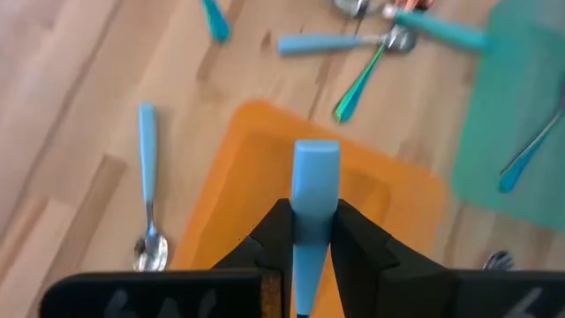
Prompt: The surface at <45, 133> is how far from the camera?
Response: 0.252 meters

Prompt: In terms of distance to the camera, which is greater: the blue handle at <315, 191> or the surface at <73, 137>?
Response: the surface at <73, 137>

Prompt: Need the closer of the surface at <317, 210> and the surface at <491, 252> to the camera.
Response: the surface at <317, 210>

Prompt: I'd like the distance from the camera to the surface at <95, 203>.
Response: 0.255 meters

